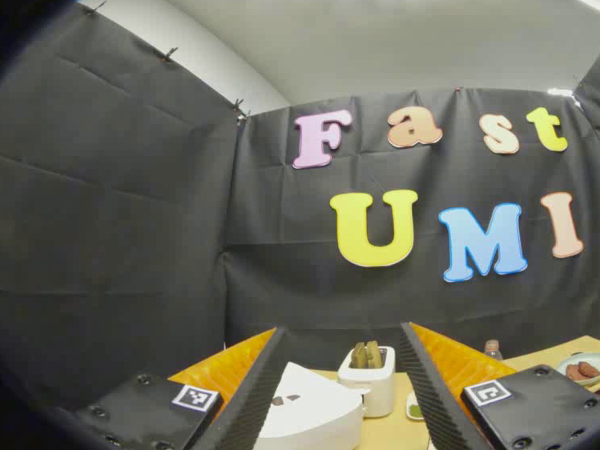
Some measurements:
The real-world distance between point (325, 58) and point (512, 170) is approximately 2580 mm.
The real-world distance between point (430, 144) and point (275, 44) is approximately 2554 mm.
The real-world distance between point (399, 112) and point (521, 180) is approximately 657 mm.
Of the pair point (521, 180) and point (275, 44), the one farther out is point (275, 44).
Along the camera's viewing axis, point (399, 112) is 1014 mm out.
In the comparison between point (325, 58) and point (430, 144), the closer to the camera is point (430, 144).
